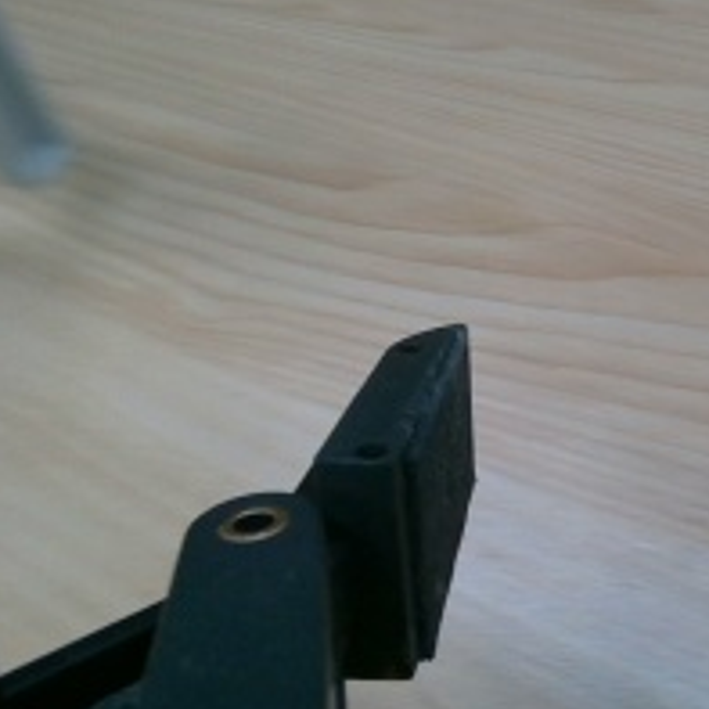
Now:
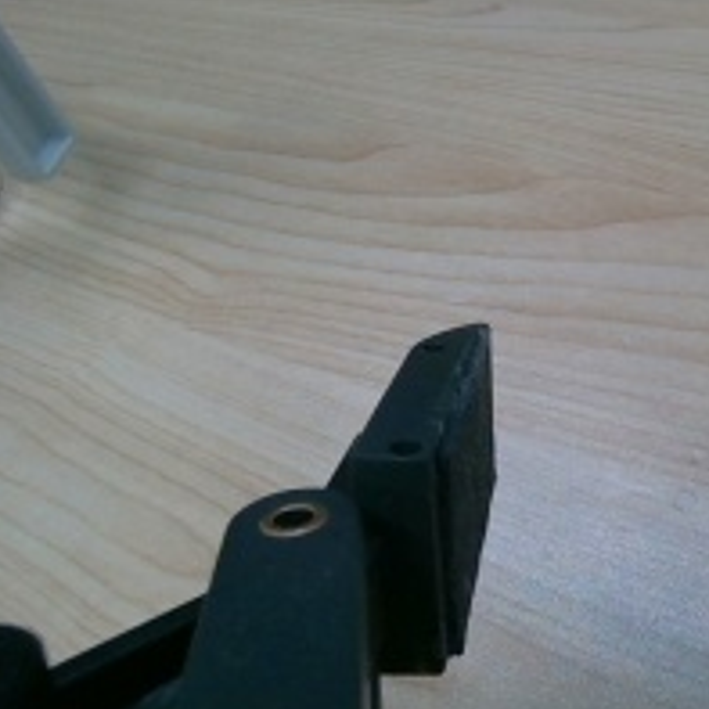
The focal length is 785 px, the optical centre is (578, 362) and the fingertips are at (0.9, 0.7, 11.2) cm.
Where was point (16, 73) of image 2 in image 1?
[9, 67]
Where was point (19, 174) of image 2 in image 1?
[8, 179]
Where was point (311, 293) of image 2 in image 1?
[310, 324]
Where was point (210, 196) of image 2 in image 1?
[203, 214]
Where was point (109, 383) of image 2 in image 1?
[99, 404]
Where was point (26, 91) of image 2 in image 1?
[19, 87]
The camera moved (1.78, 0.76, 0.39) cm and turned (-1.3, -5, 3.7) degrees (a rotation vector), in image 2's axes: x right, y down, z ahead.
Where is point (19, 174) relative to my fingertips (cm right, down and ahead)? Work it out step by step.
Match in image 1: (8, 179)
Lens distortion: small
Corrected for the turn = (8, 179) rotated by (1.3, 5, -3.7) degrees = (94, 204)
Disparity in x = 94 - 19 = 75 px
Pixels from centre = 94 - 578 = -484 px
Depth = (focal length × move right - pixels from centre × move ahead) / disparity = (785 × 1.78 - (-484) × 0.39) / 75 = (1397.3 - (-188.76)) / 75 = 1586.06 / 75 = 21.1 cm
Right of the camera = (x - centre x) × depth / focal length = (19 - 578) × 21.1 / 785 = -15.0 cm
Down from the camera = (y - centre y) × depth / focal length = (174 - 362) × 21.1 / 785 = -5.1 cm
From the fingertips = (right, down, depth) - fingertips = (-15.0, -5.1, 21.1) - (0.9, 0.7, 11.2) = (-15.9, -5.8, 9.9) cm
Between the fingers? no
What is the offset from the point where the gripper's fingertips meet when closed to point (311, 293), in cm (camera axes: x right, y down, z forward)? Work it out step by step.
Match in image 1: (310, 324)
Lens distortion: small
Corrected for the turn = (310, 324) rotated by (1.3, 5, -3.7) degrees = (382, 322)
Disparity in x = 382 - 311 = 71 px
Pixels from centre = 382 - 578 = -196 px
Depth = (focal length × move right - pixels from centre × move ahead) / disparity = (785 × 1.78 - (-196) × 0.39) / 71 = (1397.3 - (-76.44)) / 71 = 1473.74 / 71 = 20.8 cm
Right of the camera = (x - centre x) × depth / focal length = (311 - 578) × 20.8 / 785 = -7.1 cm
Down from the camera = (y - centre y) × depth / focal length = (293 - 362) × 20.8 / 785 = -1.8 cm
From the fingertips = (right, down, depth) - fingertips = (-7.1, -1.8, 20.8) - (0.9, 0.7, 11.2) = (-8.0, -2.5, 9.6) cm
Between the fingers? no
